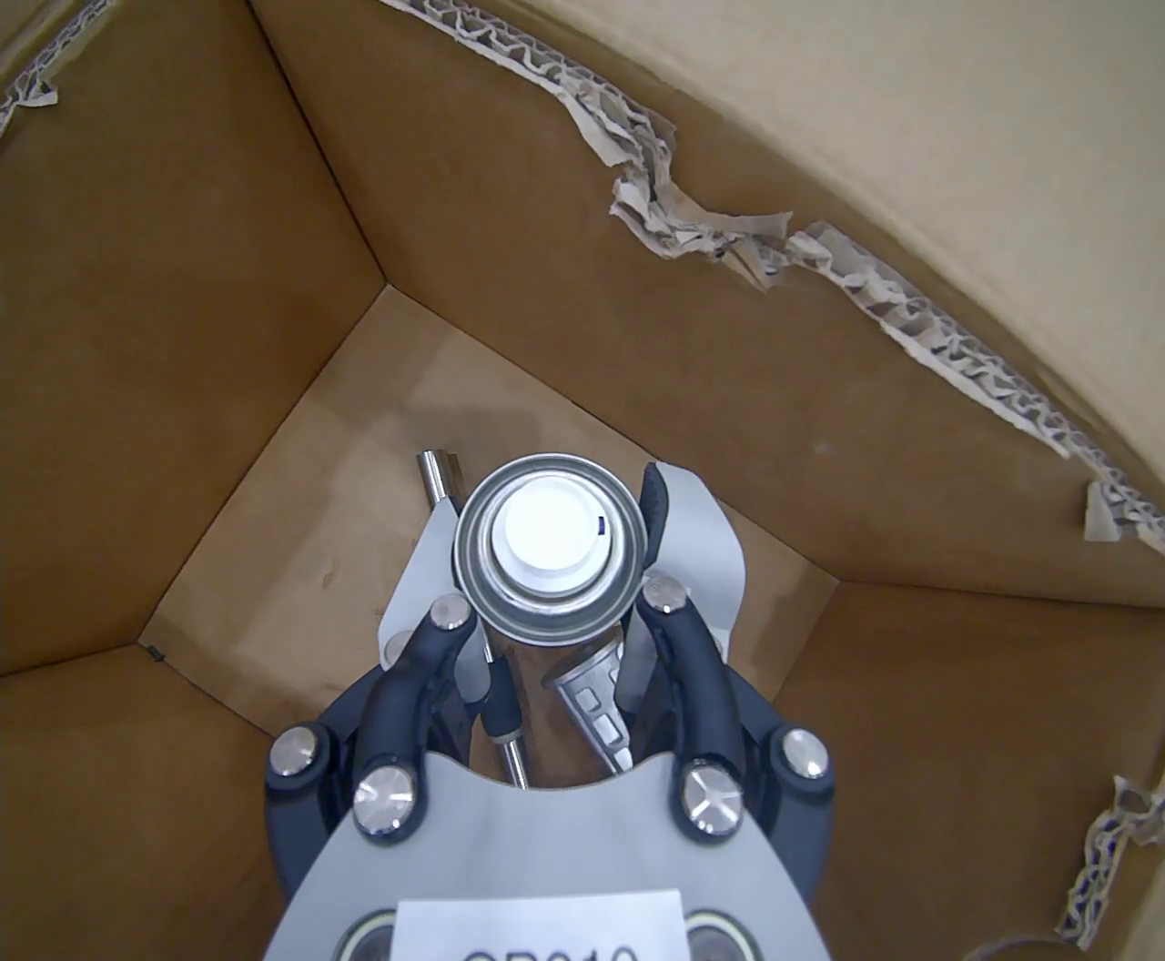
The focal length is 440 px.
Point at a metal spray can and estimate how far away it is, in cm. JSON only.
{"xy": [551, 583], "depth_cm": 10.2}
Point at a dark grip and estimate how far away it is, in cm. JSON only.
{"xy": [501, 706], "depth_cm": 19.5}
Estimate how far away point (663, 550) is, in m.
0.098
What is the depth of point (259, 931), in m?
0.129
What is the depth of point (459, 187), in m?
0.120
